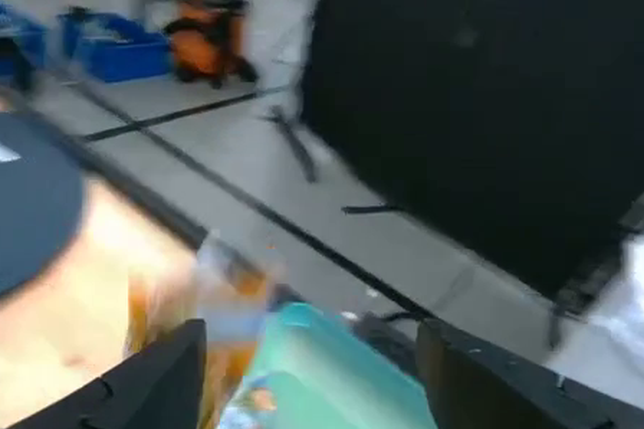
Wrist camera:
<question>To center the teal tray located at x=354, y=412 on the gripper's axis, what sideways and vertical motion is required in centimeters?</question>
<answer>5.5 right, 18.1 down</answer>
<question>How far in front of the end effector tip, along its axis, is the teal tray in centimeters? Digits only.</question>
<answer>19.8</answer>
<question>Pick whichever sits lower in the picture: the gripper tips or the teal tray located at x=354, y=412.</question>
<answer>the teal tray located at x=354, y=412</answer>
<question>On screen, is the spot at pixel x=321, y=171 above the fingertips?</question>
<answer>yes</answer>
